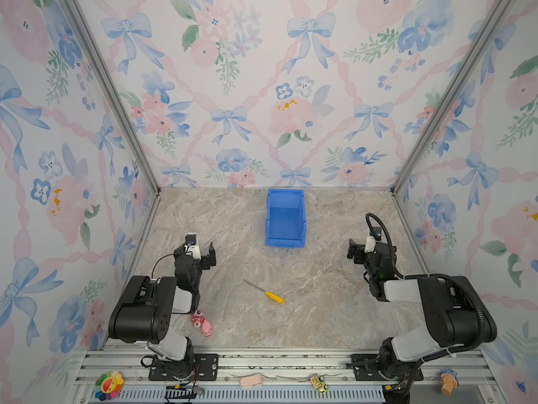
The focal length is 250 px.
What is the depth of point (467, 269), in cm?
83.2
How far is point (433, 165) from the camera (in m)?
0.997
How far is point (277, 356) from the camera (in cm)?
78.7
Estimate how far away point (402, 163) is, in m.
1.144
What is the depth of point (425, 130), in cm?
99.3
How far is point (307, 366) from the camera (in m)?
0.769
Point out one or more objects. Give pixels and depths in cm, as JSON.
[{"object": "pink eraser block", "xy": [247, 381], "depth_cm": 71.8}, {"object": "orange blue toy figure", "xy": [449, 379], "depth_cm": 71.1}, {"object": "green yellow small toy", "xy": [318, 381], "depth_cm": 71.1}]
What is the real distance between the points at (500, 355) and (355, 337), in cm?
39.2
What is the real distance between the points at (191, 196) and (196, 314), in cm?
58.2
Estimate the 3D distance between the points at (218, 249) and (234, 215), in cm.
18.3
